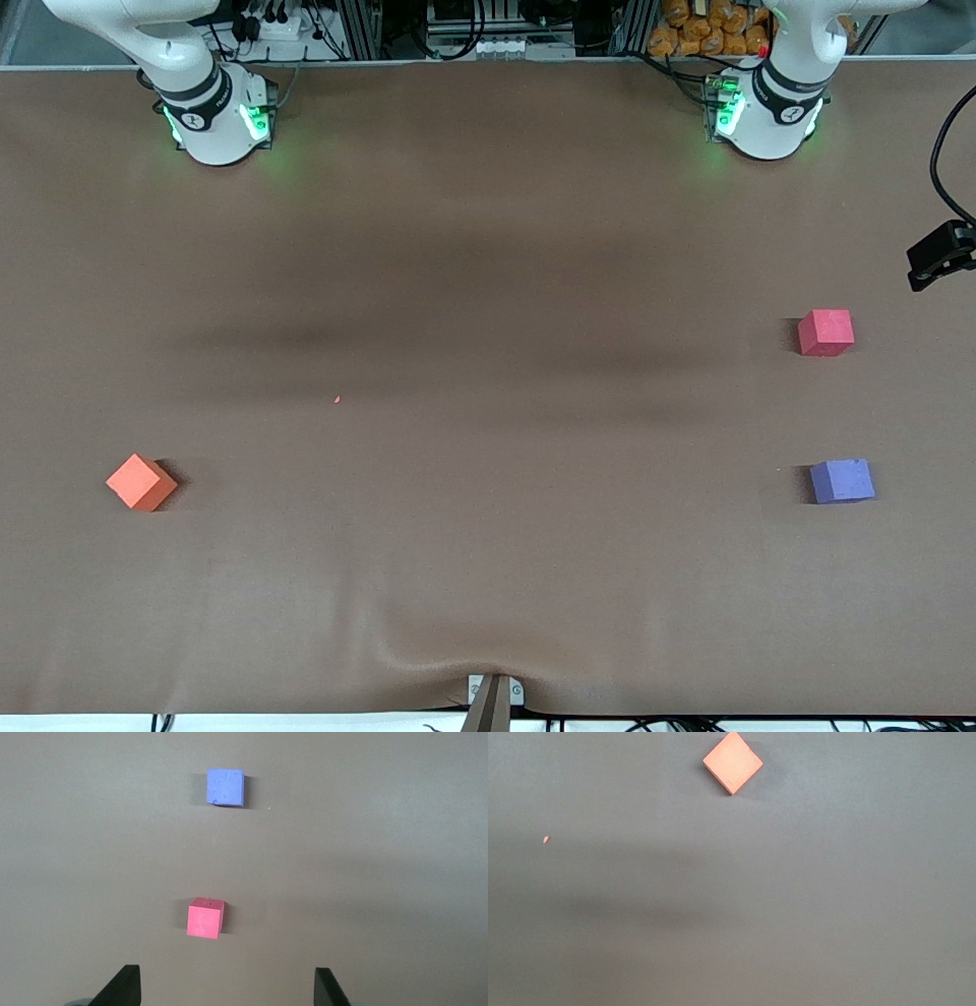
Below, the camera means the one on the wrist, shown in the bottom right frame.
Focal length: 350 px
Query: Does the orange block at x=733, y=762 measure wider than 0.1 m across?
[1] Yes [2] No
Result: 2
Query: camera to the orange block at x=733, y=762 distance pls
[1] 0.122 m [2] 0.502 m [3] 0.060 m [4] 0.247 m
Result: 2
